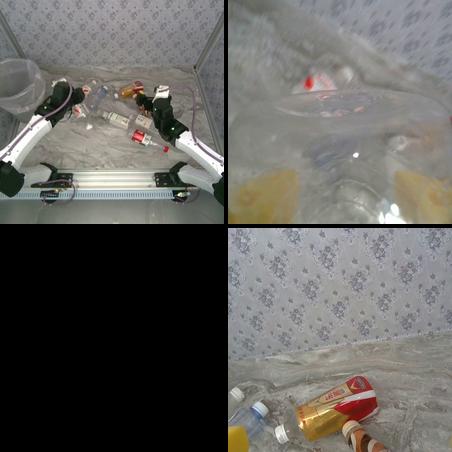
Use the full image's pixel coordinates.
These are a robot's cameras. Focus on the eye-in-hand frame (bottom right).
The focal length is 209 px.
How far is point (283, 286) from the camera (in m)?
0.502
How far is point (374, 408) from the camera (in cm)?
37.2
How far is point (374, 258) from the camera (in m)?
0.457
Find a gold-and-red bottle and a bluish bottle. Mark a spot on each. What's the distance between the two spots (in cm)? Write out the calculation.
Gold-and-red bottle: pixel (333, 409), depth ~ 34.5 cm
Bluish bottle: pixel (248, 422), depth ~ 39.0 cm
Offset across the image ~ 16.8 cm
Depth offset = 39.0 - 34.5 = 4.5 cm
Distance = sqrt(offset across the image**2 + depth offset**2) = sqrt(16.8**2 + 4.5**2) = 17.4 cm
